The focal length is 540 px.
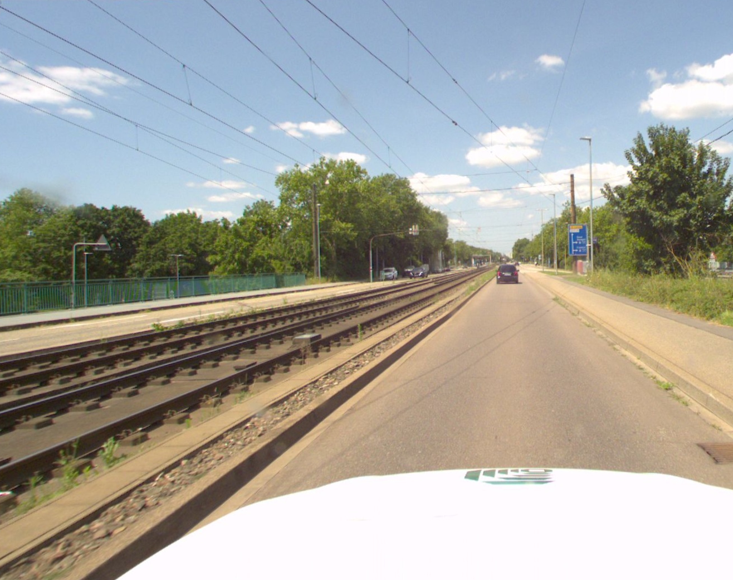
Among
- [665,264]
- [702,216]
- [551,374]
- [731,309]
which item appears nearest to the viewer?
[551,374]

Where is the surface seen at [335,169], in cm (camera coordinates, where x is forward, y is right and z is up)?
(6606, -307, 1408)

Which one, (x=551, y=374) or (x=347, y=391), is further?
(x=551, y=374)

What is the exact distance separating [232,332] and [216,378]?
19.6 feet

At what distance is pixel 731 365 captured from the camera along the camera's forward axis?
20.1 ft

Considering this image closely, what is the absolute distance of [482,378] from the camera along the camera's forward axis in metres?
7.26

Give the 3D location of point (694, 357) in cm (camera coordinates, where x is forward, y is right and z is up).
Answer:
(688, 464, -98)

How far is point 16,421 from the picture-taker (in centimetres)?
668

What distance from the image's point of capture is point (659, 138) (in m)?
17.3

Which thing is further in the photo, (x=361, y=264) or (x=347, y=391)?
(x=361, y=264)

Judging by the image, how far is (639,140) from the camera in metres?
18.0

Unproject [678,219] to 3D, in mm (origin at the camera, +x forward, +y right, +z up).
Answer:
(15827, 10171, 2262)

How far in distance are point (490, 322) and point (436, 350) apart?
5058 millimetres

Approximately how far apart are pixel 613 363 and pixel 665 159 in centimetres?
1173

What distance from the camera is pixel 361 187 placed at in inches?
2609

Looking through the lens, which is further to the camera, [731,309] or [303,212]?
[303,212]

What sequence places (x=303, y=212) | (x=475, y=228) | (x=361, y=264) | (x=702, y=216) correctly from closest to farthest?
(x=702, y=216), (x=475, y=228), (x=303, y=212), (x=361, y=264)

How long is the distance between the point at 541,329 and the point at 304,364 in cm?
656

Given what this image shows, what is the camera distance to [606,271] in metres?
24.2

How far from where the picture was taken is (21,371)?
10.7m

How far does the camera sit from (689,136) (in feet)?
57.2

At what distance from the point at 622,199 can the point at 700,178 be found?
9.41ft

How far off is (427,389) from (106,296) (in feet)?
91.7
